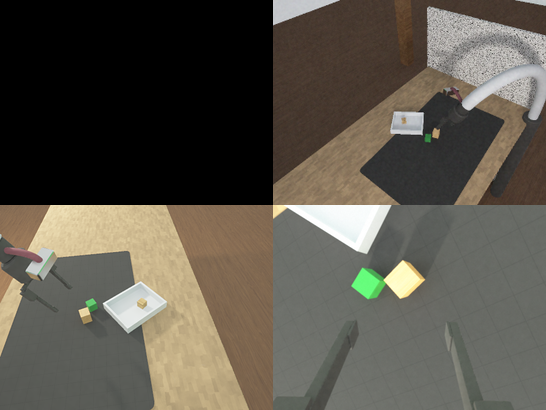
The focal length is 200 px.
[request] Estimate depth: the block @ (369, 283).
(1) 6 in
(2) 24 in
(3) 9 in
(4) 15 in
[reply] (3)
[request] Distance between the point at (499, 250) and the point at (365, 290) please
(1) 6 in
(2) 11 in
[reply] (1)
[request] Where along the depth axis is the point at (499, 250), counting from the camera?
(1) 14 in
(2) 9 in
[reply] (2)
